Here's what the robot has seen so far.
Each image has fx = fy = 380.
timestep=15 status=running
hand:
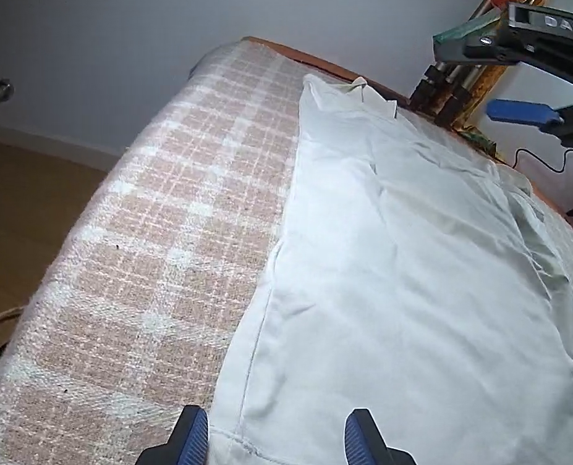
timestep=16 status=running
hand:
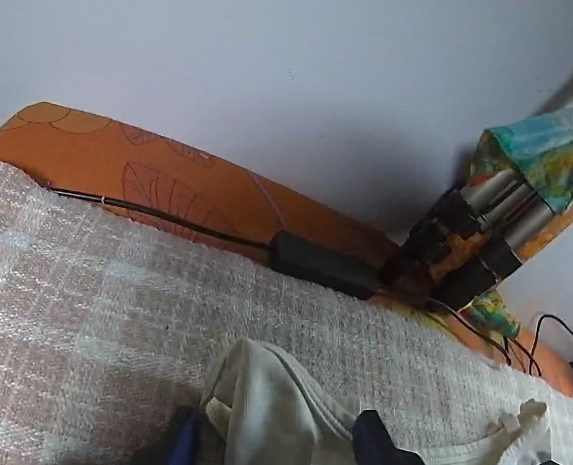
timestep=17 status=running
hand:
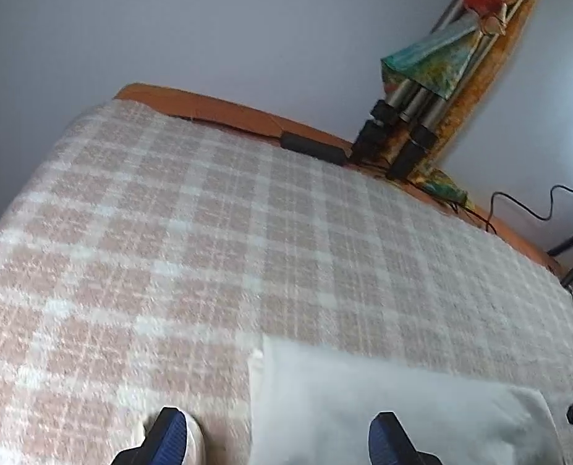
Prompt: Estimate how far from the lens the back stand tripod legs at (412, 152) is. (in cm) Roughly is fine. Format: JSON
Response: {"estimate_cm": 40}

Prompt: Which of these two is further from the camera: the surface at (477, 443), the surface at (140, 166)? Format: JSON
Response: {"estimate": "surface at (140, 166)"}

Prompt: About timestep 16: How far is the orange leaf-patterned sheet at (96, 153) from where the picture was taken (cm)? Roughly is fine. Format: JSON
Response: {"estimate_cm": 19}

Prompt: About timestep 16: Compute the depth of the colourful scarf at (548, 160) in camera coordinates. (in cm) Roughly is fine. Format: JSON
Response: {"estimate_cm": 17}

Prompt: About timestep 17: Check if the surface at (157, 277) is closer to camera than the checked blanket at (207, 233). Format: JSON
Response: {"estimate": true}

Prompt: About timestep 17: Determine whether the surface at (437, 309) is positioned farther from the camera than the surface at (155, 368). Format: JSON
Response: {"estimate": true}

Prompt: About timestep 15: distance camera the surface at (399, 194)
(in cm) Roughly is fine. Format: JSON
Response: {"estimate_cm": 29}

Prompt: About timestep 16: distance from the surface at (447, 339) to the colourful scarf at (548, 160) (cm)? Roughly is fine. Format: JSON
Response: {"estimate_cm": 14}

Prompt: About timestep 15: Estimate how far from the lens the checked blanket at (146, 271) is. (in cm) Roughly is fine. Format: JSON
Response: {"estimate_cm": 17}

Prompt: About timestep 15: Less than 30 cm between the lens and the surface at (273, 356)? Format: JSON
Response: {"estimate": true}

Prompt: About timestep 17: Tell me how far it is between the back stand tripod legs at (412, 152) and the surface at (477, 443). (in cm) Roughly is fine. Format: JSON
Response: {"estimate_cm": 30}

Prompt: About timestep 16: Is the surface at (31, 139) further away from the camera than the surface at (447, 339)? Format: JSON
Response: {"estimate": false}

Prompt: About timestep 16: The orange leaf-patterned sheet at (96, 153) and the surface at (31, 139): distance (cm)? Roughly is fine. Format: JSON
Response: {"estimate_cm": 4}

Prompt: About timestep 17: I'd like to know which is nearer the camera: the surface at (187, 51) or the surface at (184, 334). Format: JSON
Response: {"estimate": "surface at (184, 334)"}

